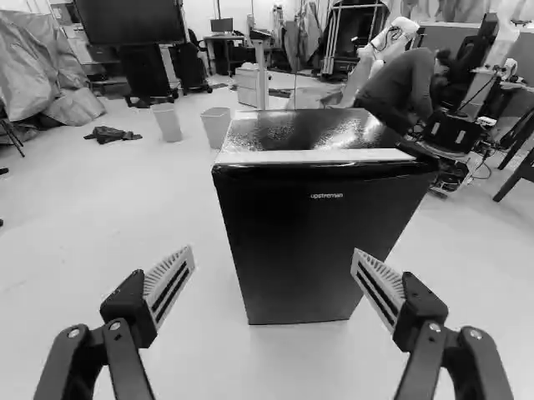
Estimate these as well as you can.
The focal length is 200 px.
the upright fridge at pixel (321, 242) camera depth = 53 centimeters
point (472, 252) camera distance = 117 centimeters
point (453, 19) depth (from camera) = 256 centimeters
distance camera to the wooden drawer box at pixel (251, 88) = 326 centimeters
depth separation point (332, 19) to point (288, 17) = 225 centimeters
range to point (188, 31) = 531 centimeters
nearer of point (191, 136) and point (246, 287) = point (246, 287)
